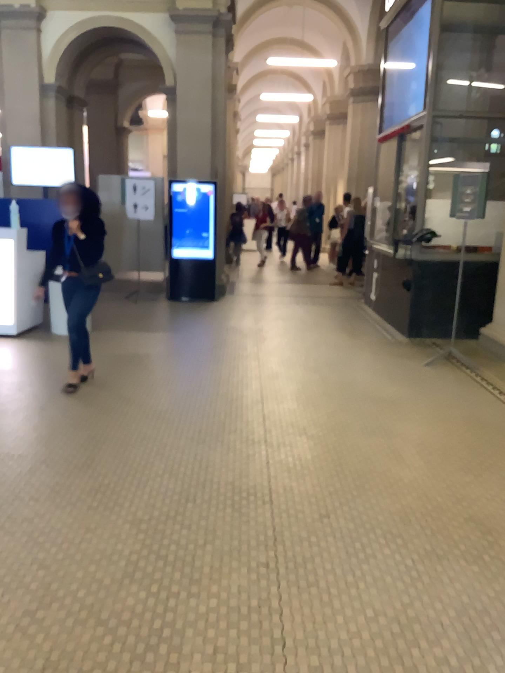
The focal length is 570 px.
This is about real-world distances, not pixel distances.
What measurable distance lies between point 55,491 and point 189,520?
755 mm

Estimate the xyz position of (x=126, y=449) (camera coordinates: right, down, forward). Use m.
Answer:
(-0.76, 0.73, 3.45)

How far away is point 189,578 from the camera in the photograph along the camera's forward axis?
2.29 meters

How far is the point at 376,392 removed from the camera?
15.0 ft

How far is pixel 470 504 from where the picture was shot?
291 centimetres

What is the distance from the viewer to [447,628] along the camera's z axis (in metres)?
2.06

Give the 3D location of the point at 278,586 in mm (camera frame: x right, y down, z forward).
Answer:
(109, 1024, 2256)

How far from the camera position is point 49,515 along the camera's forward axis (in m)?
2.70

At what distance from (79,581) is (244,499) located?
0.93 meters

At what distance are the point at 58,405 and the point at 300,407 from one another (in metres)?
1.77

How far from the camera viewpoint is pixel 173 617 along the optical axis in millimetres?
2074

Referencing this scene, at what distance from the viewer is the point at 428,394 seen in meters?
4.55

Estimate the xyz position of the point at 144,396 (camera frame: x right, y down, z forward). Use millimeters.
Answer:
(-821, 522, 4359)

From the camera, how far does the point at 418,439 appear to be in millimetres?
3703

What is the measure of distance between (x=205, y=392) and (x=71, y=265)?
57.4 inches

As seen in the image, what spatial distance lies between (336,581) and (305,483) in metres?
0.82

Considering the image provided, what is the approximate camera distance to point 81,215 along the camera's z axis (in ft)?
14.4

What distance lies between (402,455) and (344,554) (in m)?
1.15
